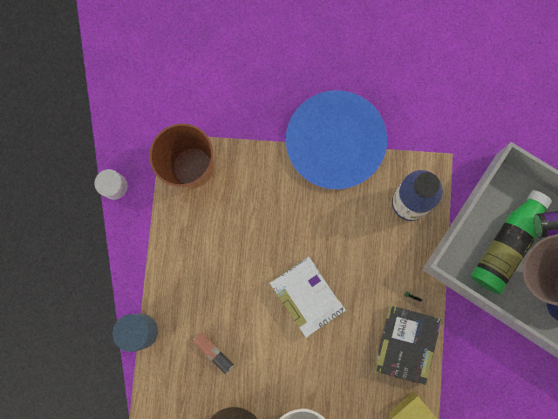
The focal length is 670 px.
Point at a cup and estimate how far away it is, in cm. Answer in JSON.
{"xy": [182, 156], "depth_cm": 98.8}
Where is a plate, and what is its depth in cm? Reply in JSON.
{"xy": [336, 140], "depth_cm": 97.8}
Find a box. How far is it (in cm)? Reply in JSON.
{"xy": [307, 297], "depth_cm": 92.4}
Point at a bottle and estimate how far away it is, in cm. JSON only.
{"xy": [417, 195], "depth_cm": 83.0}
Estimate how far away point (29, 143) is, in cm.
186.9
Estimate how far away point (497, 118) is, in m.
0.972
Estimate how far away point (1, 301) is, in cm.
181.2
